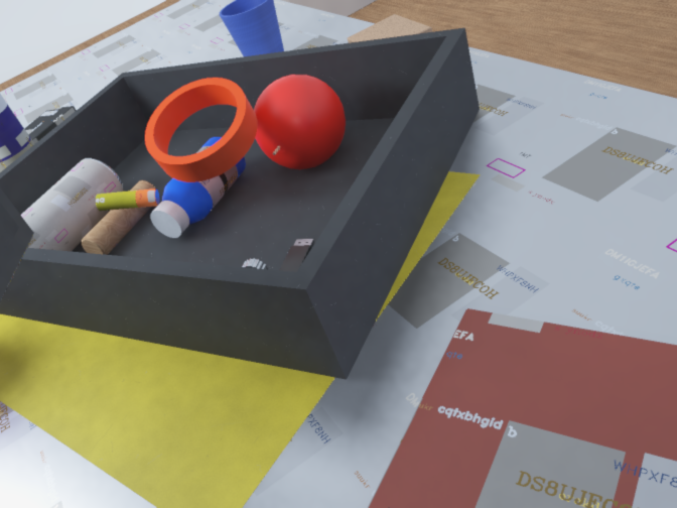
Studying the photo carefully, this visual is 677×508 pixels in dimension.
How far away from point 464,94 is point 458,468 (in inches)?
12.83

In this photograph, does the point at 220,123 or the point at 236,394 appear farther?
the point at 220,123

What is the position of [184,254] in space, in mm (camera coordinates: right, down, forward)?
(-128, 0, 518)

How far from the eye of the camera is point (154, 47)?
1.014 metres

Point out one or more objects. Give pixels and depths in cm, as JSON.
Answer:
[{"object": "battery", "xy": [127, 200], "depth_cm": 51.1}, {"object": "cup", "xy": [253, 26], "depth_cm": 75.2}]

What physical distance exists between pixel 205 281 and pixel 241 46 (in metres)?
0.501

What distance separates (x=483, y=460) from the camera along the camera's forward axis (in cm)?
29.8

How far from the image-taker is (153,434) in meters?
0.382

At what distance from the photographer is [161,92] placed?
68.7 cm

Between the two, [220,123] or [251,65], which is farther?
[220,123]

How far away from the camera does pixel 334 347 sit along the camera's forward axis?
35.6cm

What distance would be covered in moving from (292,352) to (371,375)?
0.159 feet

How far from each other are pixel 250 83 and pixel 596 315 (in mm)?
412

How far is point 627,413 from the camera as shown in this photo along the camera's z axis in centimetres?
29.6

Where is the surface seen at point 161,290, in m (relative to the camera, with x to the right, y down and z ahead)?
(-0.111, 0.023, 0.390)

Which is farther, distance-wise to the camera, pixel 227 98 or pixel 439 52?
pixel 227 98

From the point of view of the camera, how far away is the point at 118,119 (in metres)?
0.692

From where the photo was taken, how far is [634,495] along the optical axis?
268 millimetres
